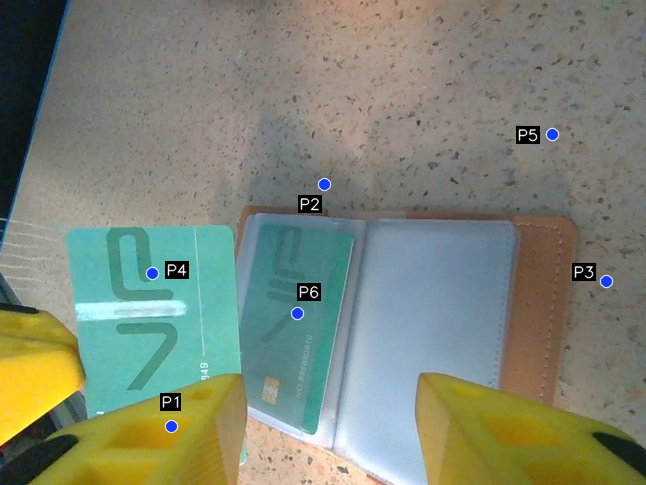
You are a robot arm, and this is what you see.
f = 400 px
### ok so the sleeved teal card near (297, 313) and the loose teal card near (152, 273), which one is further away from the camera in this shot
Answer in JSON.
{"value": "sleeved teal card"}

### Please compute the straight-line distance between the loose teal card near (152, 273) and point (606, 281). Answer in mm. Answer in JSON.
{"value_mm": 145}

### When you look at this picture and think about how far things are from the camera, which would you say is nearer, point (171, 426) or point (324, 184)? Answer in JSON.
{"value": "point (171, 426)"}

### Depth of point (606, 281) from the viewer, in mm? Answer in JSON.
{"value_mm": 118}

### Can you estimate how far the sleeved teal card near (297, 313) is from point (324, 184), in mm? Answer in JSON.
{"value_mm": 64}

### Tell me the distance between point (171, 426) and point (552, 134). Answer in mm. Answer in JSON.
{"value_mm": 142}

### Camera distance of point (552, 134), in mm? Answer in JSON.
{"value_mm": 134}

